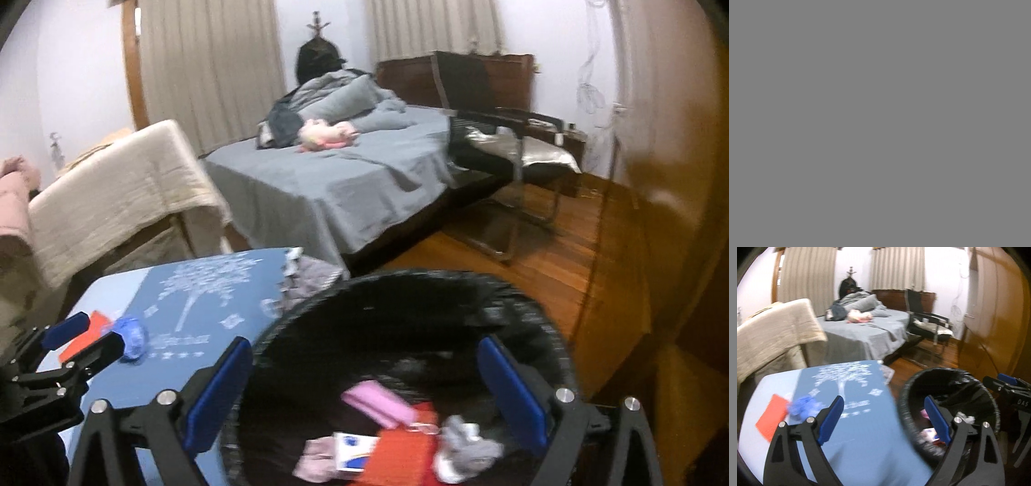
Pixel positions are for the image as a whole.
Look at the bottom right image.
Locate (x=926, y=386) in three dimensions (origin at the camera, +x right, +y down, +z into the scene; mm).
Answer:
(152, 66, 386)

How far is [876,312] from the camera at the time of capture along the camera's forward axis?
154.1cm

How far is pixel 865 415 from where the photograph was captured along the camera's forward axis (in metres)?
0.246

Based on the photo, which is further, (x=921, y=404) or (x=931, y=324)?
(x=931, y=324)

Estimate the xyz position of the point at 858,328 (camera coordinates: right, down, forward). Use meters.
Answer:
(-0.237, -0.352, 0.960)

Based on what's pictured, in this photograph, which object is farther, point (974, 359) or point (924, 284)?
point (924, 284)

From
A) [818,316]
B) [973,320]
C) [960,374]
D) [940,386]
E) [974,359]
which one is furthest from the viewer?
[818,316]

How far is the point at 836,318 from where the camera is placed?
4.633 feet

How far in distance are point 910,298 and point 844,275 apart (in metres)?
2.413

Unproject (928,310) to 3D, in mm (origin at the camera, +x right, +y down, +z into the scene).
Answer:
(970, -1270, 2153)

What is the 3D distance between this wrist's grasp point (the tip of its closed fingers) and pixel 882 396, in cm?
17.4

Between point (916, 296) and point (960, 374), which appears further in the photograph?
point (916, 296)

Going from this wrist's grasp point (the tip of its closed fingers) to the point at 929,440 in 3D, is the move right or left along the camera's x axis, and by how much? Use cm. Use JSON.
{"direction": "right", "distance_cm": 8.9}

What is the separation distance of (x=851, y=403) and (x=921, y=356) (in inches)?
57.94

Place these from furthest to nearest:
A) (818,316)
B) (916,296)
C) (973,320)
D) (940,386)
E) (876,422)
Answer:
(818,316) → (916,296) → (973,320) → (940,386) → (876,422)

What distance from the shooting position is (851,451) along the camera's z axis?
169mm

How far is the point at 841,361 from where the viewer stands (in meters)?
1.083

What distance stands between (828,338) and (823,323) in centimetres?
49.3

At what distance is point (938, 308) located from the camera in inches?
81.92

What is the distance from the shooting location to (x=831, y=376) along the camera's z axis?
0.354 m

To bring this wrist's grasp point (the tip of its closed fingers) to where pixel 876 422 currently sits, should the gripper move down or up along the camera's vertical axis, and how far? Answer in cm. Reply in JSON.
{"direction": "down", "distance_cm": 8.8}

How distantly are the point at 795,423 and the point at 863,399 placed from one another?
0.667ft

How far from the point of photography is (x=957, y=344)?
7.136 ft

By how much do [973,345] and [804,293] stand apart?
10.070ft

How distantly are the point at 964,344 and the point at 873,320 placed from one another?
1354 mm

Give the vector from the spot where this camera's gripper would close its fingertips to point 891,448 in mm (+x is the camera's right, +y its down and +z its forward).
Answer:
(15, 125, 51)

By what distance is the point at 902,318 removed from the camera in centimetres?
155.5
